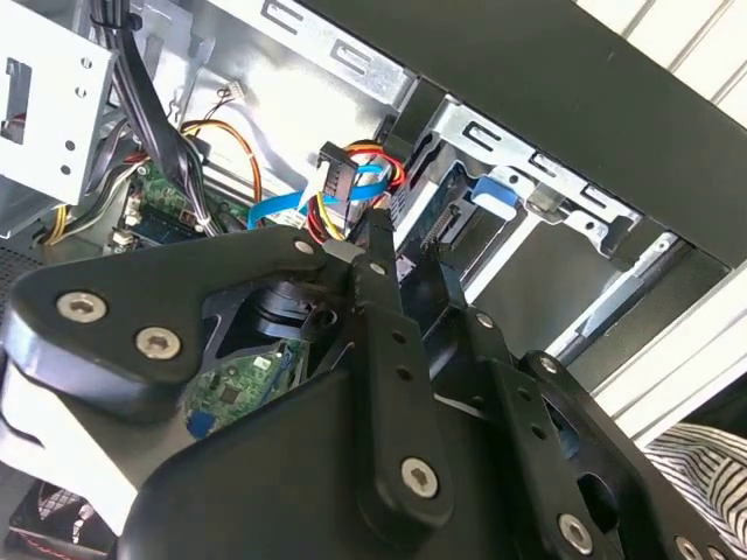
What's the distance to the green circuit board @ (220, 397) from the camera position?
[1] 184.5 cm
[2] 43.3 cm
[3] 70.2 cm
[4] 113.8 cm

[2]

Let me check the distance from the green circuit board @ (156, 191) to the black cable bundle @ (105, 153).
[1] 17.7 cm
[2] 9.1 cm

[2]

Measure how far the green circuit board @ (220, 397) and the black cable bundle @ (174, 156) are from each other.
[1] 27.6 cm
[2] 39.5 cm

[1]

